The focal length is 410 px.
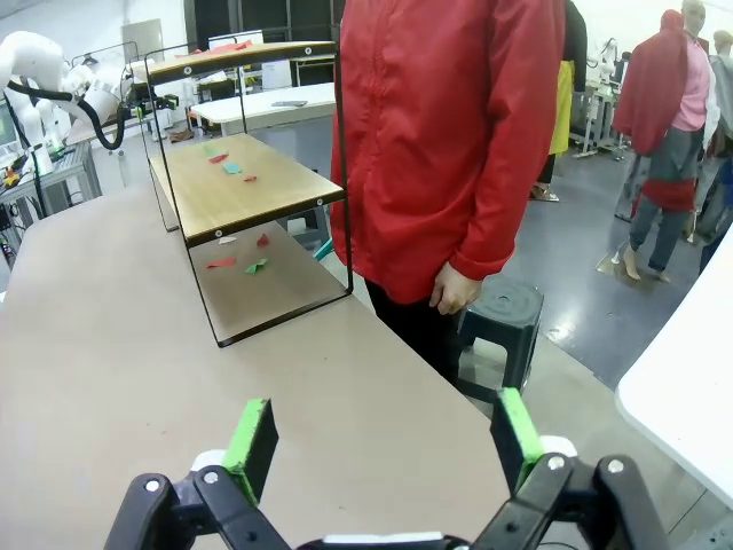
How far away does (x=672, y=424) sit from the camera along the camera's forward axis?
1.236ft

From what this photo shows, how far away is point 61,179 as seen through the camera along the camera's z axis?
176.8cm

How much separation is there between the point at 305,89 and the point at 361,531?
239.8cm

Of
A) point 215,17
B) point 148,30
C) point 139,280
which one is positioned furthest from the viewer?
point 215,17

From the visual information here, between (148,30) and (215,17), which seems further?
(215,17)

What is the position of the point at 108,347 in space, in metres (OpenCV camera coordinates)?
(-0.370, 0.089, 0.508)

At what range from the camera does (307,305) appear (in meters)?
0.576

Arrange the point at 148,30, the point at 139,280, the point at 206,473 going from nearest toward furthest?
the point at 206,473 < the point at 139,280 < the point at 148,30

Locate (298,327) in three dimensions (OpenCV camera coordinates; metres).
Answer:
(-0.091, 0.055, 0.547)

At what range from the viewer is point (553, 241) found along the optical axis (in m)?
2.354

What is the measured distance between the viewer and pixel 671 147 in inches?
61.70

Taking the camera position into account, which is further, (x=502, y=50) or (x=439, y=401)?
(x=502, y=50)

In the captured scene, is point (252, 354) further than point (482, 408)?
No

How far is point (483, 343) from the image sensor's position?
159.4 cm

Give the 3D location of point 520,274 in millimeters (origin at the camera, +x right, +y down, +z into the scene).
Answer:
(811, -59, 2078)

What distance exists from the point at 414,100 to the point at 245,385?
47.2cm

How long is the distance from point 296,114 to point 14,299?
58.67 inches

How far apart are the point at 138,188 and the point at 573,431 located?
161.6cm

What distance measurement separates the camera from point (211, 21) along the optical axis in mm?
5293

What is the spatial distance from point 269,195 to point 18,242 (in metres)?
2.330

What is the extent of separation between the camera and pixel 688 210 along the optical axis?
1.685 metres

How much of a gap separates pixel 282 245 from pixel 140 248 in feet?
0.981

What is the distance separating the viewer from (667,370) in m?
0.446
